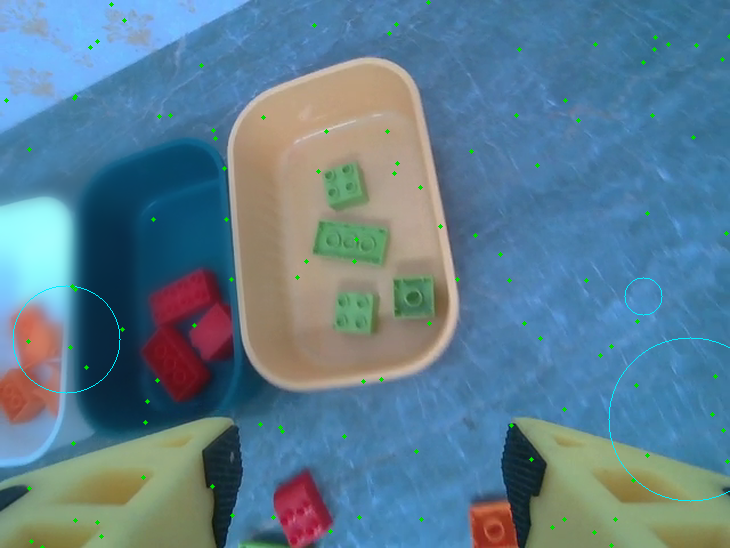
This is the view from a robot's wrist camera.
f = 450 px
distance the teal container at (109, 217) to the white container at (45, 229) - 10.7cm
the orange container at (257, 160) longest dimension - 24.4cm
